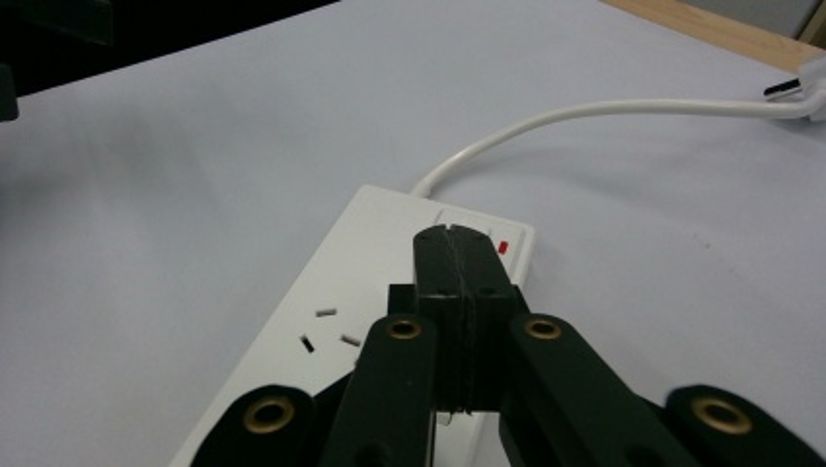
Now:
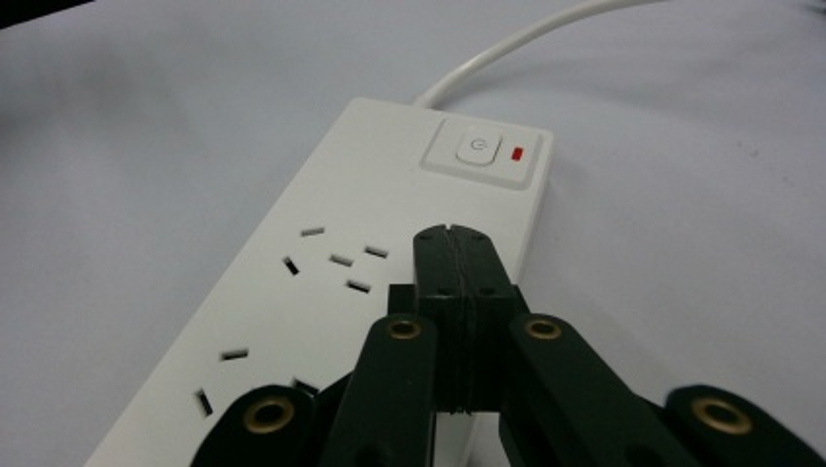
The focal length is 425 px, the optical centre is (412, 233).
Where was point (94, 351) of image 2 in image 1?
[124, 411]
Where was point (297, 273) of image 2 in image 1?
[312, 351]
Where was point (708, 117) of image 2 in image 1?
[670, 209]
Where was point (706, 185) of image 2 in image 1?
[666, 274]
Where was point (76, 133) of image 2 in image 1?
[107, 197]
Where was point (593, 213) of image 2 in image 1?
[569, 295]
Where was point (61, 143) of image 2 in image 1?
[93, 206]
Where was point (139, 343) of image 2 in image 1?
[165, 405]
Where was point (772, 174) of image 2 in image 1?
[722, 265]
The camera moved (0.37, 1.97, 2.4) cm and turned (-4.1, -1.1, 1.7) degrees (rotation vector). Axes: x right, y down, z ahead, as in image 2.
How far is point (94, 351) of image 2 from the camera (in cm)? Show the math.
Match in image 1: (124, 411)
Lens distortion: small
Without the rotation = (124, 411) rotated by (4.1, 1.1, -1.7) degrees = (148, 382)
Disparity in x = 148 - 94 = 54 px
Pixels from centre = 148 - 412 = -264 px
Depth = (focal length · move right - pixels from centre · move ahead) / disparity = (425 · 0.37 - (-264) · 2.4) / 54 = (157.25 - (-633.6)) / 54 = 790.85 / 54 = 14.6 cm
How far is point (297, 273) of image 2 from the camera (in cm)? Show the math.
Match in image 1: (312, 351)
Lens distortion: small
Without the rotation = (312, 351) rotated by (4.1, 1.1, -1.7) degrees = (325, 321)
Disparity in y = 321 - 273 = 48 px
Pixels from centre = 321 - 233 = 88 px
Depth = (focal length · move down - pixels from centre · move ahead) / disparity = (425 · 1.97 - 88 · 2.4) / 48 = (837.25 - 211.2) / 48 = 626.05 / 48 = 13.0 cm
